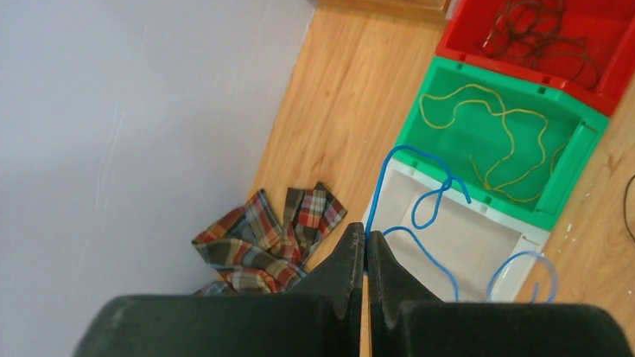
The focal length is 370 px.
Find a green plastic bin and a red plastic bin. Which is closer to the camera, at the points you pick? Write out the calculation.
Green plastic bin: at (475, 140), depth ≈ 44.9 cm
Red plastic bin: at (617, 6), depth ≈ 36.1 cm
Comparison: 36.1 < 44.9
Closer to the camera: red plastic bin
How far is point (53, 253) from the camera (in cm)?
48.6
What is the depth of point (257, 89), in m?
0.613
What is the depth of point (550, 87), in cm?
33.6
